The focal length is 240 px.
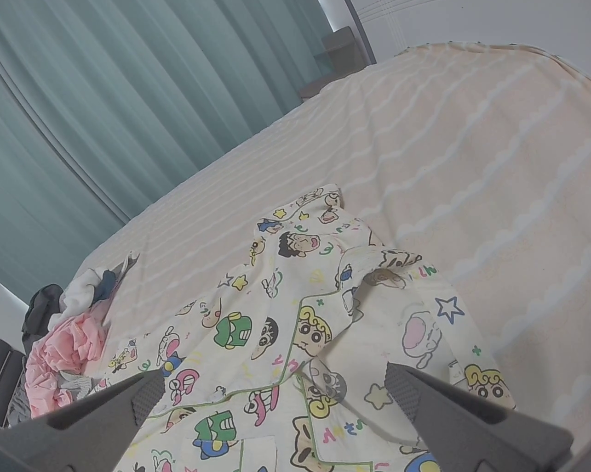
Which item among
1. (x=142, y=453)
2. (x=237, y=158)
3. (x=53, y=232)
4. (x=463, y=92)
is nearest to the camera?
(x=142, y=453)

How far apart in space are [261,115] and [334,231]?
1250 mm

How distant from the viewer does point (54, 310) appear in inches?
15.71

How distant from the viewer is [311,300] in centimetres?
23.7

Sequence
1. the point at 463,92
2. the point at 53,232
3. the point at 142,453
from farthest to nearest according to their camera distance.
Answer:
1. the point at 53,232
2. the point at 463,92
3. the point at 142,453

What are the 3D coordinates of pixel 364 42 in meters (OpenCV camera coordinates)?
(0.354, -0.935, 0.960)

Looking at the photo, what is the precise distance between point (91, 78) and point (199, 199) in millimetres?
1087

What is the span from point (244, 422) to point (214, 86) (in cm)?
143.7

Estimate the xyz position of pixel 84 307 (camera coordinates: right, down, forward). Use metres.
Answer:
(-0.515, 0.170, 0.432)

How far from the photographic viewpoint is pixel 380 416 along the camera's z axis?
154 millimetres

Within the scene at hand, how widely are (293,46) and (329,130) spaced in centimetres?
103.7

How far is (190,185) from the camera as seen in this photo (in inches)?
37.89

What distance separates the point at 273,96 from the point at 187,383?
1.439 metres

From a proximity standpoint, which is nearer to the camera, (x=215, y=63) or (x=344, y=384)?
(x=344, y=384)

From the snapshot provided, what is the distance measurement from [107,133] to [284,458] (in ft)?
5.286

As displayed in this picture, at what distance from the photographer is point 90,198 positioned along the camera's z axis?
1.195 meters

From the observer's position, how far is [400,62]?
22.20 inches

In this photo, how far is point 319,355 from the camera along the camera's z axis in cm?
21.5

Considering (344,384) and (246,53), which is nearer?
(344,384)

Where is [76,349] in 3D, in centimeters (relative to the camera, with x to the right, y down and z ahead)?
(-48.4, 24.9, 35.9)

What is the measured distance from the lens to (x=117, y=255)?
2.599 feet

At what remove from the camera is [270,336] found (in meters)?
0.234

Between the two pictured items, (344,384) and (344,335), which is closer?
(344,384)
